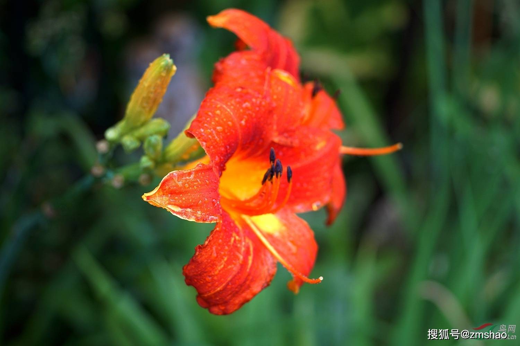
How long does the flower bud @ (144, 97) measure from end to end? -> The real-world length of the flower bud @ (144, 97) comes to approximately 3.7 cm.
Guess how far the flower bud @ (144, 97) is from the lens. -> The range from the camera to the flower bud @ (144, 97) is 27.8 cm.
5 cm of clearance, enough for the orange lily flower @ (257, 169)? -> No
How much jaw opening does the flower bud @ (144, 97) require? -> The flower bud @ (144, 97) has a width of 1.1 cm.
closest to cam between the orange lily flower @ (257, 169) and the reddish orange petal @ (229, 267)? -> Comparing the orange lily flower @ (257, 169) and the reddish orange petal @ (229, 267), the smaller distance from the camera belongs to the reddish orange petal.
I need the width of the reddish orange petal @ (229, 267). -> The real width of the reddish orange petal @ (229, 267) is roughly 2.9 cm.
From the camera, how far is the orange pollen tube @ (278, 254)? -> The estimated depth of the orange pollen tube @ (278, 254) from the camera is 27.4 cm.
